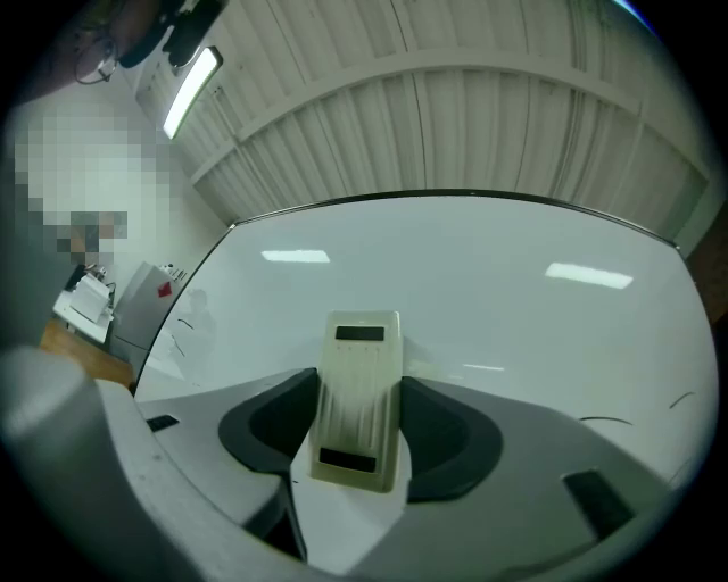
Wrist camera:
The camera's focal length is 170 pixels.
Q: Which is nearest the camera out of the spot at pixel (313, 418) and the spot at pixel (456, 281)?
A: the spot at pixel (313, 418) B: the spot at pixel (456, 281)
A: A
Q: Given 11 centimeters, is the spot at pixel (328, 231) nearer the camera than that?
A: Yes B: No
A: B
Q: Is the spot at pixel (514, 235) nearer to the point the photo was taken from than the spot at pixel (296, 385)?
A: No B: Yes
A: A
